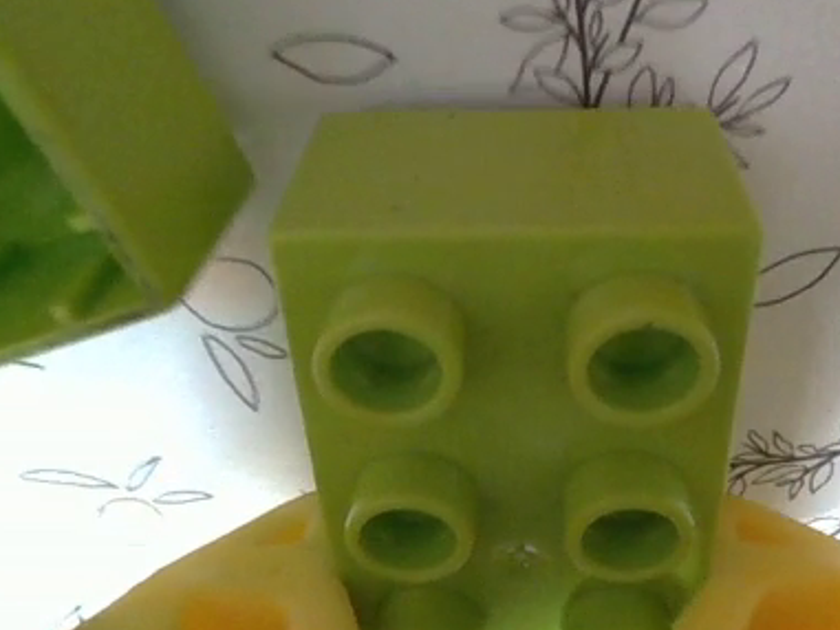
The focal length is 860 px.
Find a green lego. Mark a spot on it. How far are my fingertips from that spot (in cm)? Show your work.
Where the fingertips would meet: pixel (515, 545), depth: about 9.3 cm
Green lego: pixel (514, 289), depth: about 5.5 cm
Forward = object depth - fingertip depth = 5.5 - 9.3 = -3.8 cm
Right of the fingertips: about -0.1 cm
Down from the fingertips: about -3.1 cm
Distance = sqrt(forward^2 + right^2 + down^2) = sqrt((-3.8)^2 + (-0.1)^2 + (-3.1)^2) = 4.9 cm
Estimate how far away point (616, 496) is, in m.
0.06
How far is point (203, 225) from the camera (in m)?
0.07
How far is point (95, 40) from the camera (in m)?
0.06
